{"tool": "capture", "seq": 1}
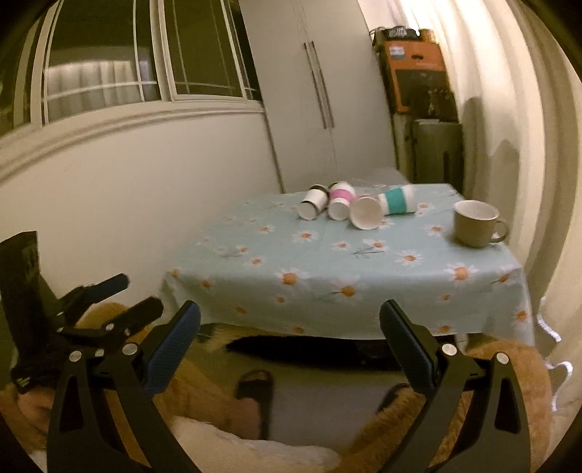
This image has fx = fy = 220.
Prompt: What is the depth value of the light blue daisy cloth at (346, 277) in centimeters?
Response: Roughly 36.2cm.

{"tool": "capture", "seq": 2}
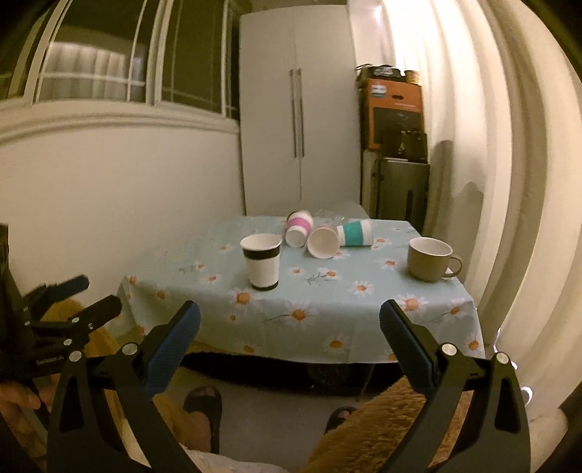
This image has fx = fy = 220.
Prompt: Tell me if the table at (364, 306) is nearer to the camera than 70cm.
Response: Yes.

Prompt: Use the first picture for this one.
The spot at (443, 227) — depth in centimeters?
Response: Roughly 41.0cm.

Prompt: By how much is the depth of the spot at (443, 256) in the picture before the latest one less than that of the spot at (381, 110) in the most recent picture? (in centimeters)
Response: 91.6cm.

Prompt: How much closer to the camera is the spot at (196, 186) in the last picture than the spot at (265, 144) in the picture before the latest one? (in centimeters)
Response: 49.0cm.

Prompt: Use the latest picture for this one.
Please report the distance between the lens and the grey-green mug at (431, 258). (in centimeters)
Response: Roughly 36.5cm.

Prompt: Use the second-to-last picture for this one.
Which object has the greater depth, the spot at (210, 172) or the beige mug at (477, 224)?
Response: The spot at (210, 172).

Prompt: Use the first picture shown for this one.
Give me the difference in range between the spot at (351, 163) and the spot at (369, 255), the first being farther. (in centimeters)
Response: Roughly 130.8cm.

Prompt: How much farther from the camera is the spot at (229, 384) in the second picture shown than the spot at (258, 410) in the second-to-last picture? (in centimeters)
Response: 13.5cm.

